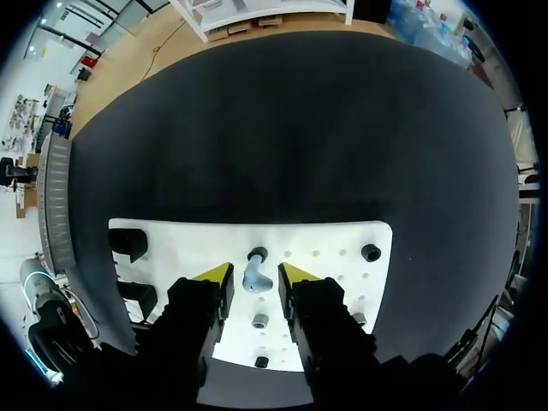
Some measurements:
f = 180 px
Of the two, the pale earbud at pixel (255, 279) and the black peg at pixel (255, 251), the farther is the black peg.
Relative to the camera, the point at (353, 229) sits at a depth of 0.11 m.
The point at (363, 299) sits 0.11 m from the camera.
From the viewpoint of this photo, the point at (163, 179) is 0.15 m away.
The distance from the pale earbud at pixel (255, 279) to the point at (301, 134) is 0.10 m.
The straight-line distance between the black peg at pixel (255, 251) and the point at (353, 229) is 0.07 m.
